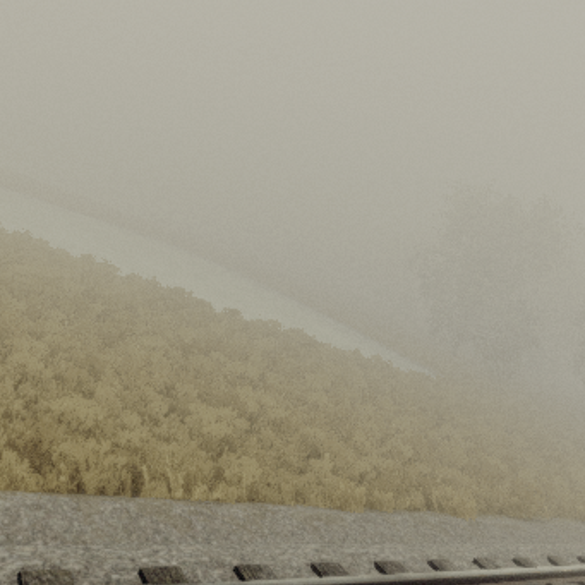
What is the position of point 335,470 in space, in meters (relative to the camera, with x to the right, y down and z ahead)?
(0.73, 3.24, 11.11)

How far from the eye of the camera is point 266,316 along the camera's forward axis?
1235 inches

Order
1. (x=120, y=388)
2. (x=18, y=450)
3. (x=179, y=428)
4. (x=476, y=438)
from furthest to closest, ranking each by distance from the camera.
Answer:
(x=476, y=438) → (x=120, y=388) → (x=179, y=428) → (x=18, y=450)

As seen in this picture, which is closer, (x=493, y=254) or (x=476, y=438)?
(x=476, y=438)

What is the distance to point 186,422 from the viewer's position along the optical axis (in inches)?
433

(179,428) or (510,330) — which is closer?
(179,428)

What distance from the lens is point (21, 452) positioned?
7041mm

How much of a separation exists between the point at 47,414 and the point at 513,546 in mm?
7893

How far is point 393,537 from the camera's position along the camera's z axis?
28.8ft

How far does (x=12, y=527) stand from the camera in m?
5.29

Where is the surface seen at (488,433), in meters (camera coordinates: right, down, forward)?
(6.27, 4.39, 19.69)

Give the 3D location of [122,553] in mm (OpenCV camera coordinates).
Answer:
(-1626, 2392, 5482)

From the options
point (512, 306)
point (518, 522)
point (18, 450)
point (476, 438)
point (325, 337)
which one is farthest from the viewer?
point (512, 306)

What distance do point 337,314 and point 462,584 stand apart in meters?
34.8

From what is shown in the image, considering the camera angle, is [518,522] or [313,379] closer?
[518,522]

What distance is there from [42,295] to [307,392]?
763cm

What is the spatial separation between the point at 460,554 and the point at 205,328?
34.5 feet

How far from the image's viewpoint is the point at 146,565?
5.43m

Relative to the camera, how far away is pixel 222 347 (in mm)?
15662

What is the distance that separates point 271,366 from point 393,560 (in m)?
9.81
